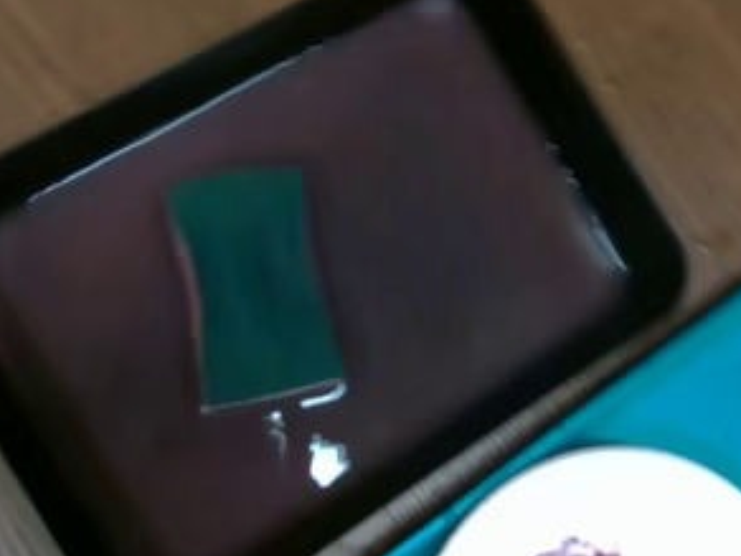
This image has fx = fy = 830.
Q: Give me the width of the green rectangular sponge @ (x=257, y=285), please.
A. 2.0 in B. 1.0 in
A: A
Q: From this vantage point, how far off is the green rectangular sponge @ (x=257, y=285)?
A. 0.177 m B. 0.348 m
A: B
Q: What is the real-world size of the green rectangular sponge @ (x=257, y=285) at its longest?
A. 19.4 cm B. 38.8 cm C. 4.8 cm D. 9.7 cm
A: D
